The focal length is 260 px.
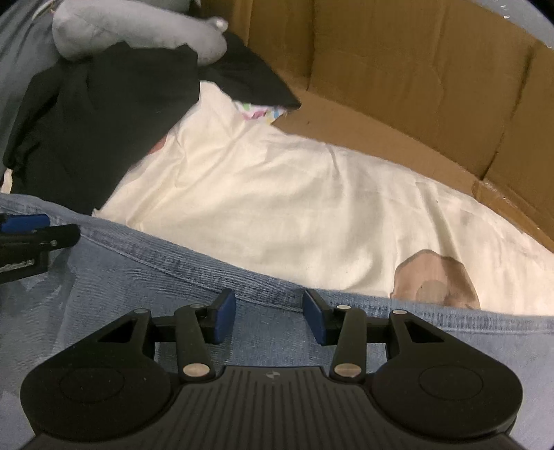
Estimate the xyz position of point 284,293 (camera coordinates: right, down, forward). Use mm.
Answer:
(2, 30, 137)

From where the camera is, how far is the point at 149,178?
0.173 m

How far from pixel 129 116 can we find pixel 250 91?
0.144 meters

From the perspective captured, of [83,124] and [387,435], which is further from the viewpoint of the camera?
[83,124]

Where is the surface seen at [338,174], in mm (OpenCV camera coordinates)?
(45, -50, 196)

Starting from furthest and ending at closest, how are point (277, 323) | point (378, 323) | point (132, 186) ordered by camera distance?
point (132, 186) → point (277, 323) → point (378, 323)

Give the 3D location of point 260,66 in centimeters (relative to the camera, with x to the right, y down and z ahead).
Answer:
(-2.8, -23.2, 29.2)

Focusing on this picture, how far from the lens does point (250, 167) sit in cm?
19.6

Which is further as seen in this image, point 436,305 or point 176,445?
point 436,305

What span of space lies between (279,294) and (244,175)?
9.9 centimetres

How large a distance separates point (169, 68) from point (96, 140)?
0.089 meters

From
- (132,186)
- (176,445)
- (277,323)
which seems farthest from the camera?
(132,186)

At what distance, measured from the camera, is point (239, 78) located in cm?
25.9

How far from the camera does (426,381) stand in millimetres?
48

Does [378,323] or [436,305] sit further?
[436,305]

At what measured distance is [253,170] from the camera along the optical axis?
7.67 inches

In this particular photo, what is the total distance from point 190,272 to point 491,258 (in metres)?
0.244

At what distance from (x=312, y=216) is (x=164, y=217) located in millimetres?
101

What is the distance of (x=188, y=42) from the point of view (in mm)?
206

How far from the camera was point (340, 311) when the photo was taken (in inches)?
3.66

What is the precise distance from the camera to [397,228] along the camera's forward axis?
169mm

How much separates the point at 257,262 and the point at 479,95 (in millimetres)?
300

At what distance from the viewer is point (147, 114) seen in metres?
0.172
